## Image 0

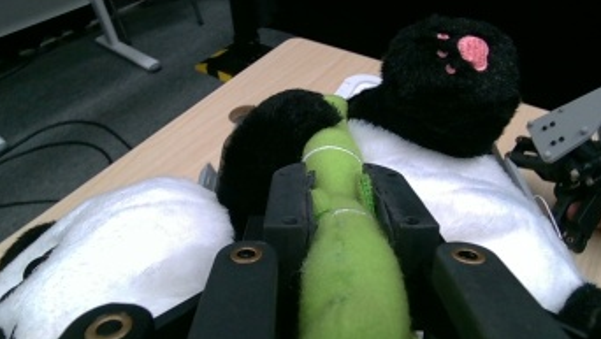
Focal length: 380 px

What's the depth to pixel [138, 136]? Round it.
About 1.6 m.
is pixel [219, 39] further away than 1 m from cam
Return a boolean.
True
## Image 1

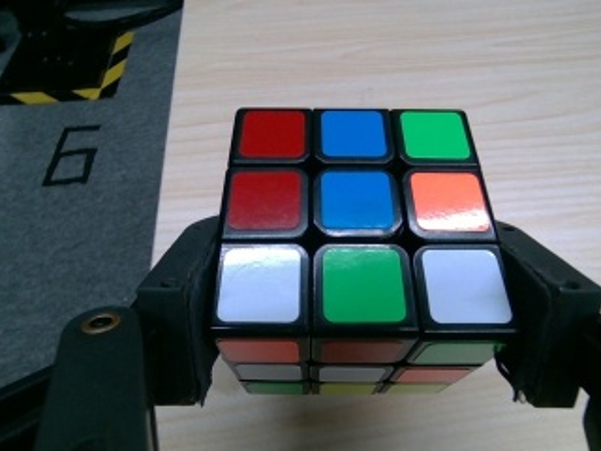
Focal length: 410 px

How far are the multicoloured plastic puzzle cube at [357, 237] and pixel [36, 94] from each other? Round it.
About 1.4 m.
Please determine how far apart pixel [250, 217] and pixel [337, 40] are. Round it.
About 0.2 m.
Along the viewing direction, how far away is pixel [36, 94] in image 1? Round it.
About 1.2 m.
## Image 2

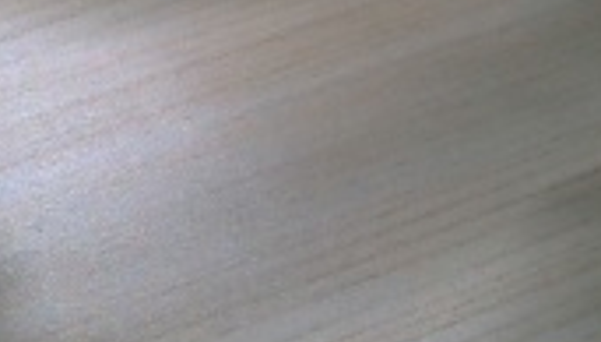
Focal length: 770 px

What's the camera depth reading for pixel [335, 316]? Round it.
About 0.1 m.
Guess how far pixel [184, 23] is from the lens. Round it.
About 0.1 m.
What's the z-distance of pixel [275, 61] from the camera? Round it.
About 0.1 m.
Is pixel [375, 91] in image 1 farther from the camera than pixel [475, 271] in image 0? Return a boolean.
True
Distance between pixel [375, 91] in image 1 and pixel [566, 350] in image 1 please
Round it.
About 0.2 m.
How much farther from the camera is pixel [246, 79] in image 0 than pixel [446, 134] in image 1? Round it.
0.6 m.
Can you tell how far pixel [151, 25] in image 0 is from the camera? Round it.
About 2.3 m.
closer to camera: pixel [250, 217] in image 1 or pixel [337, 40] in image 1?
Pixel [250, 217] in image 1.
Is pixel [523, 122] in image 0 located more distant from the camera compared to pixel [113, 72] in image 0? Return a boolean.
False
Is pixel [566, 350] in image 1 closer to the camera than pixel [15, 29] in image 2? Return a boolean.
True
